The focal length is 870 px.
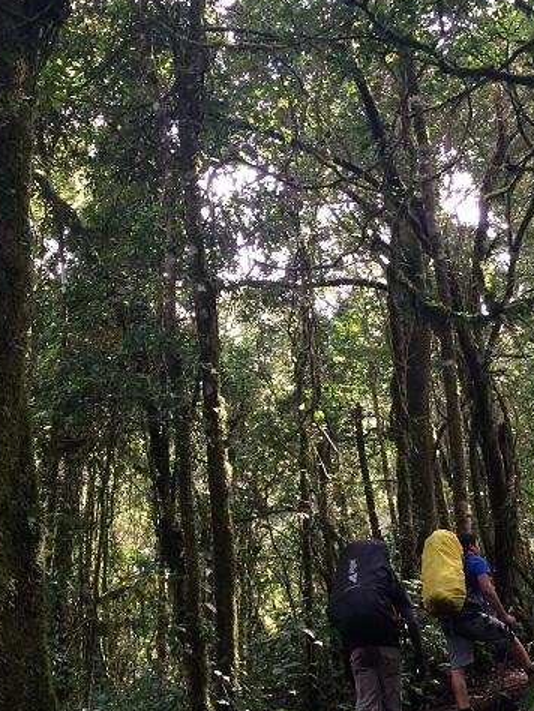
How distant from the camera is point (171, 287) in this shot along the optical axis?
7.70 meters

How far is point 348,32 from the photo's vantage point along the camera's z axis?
8.81 m

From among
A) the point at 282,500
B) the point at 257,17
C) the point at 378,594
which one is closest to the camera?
the point at 378,594

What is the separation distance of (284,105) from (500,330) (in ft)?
19.4

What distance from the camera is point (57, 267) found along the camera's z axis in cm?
840

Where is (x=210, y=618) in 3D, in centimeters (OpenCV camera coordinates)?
(-64, 295, 979)

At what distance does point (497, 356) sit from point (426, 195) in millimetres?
2522

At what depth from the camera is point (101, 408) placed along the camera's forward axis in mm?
8470

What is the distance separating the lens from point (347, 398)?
706 inches

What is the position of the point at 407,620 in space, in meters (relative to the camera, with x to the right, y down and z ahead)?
(1.07, 2.03, 6.80)

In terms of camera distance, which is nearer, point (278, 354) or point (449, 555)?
point (449, 555)

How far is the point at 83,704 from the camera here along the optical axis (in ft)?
27.9

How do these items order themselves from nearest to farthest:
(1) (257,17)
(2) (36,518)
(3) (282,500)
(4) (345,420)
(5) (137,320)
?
(2) (36,518), (5) (137,320), (1) (257,17), (3) (282,500), (4) (345,420)

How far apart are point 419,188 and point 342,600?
7.06 meters

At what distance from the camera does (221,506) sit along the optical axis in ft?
26.3

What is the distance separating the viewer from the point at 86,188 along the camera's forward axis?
9.35 meters

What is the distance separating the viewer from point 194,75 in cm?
808

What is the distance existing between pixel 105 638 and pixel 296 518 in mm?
3302

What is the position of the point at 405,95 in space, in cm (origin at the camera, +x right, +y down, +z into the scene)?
(195, -367, 1235)

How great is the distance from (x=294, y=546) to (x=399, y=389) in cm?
297

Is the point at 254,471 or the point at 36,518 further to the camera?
the point at 254,471

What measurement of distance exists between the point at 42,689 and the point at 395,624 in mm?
3815

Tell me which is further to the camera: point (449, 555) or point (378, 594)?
point (449, 555)
